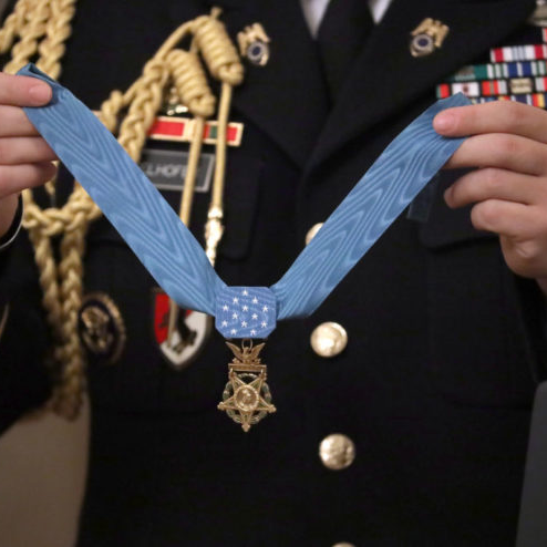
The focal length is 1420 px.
What's the range from the camera to the spot at pixel <349, 38>?
Answer:
I'd estimate 44.0 inches.
How far is it from the black name tag near <175, 169> over to the gold medal near <246, 386>?
Answer:
About 11.1 inches.
Depth comparison between the gold medal near <246, 386> and the spot at pixel <505, 452>: which is farther?
Answer:
It's the spot at pixel <505, 452>.
What's the depth to the black name tag?
Answer:
Estimated at 44.6 inches.
I'd like the distance from the camera to the spot at pixel <374, 282>.
Answer:
The camera is 43.2 inches from the spot at pixel <374, 282>.
